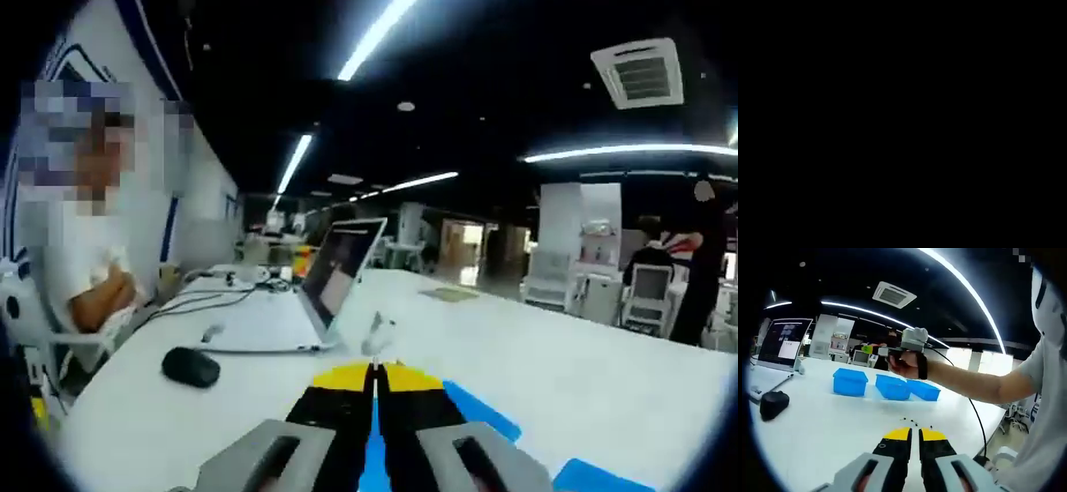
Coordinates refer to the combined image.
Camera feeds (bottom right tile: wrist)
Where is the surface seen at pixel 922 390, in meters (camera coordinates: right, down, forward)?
(0.047, 0.048, 0.488)

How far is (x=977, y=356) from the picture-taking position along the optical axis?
4.129 metres

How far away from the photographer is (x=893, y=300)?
85.84 inches

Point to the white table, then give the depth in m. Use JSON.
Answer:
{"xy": [828, 426], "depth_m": 0.133}

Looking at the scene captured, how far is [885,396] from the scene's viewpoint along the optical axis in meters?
0.370

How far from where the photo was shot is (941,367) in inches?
10.90

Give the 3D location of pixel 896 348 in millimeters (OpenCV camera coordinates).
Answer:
(-43, -84, 284)

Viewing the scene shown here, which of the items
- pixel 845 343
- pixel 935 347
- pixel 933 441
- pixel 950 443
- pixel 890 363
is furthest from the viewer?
pixel 935 347

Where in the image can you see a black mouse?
(773, 403)

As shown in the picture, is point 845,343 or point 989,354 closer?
point 845,343

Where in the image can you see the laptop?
(780, 349)

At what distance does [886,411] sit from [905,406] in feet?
0.267

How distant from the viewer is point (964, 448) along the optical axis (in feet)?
0.565

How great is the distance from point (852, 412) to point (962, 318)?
3.383 metres

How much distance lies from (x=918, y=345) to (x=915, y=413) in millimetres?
198

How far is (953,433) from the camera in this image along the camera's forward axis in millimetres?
229

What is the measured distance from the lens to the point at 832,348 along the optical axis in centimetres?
293.5

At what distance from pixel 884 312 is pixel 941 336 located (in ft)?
8.756

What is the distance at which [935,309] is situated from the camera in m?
2.524

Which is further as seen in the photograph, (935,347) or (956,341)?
(935,347)
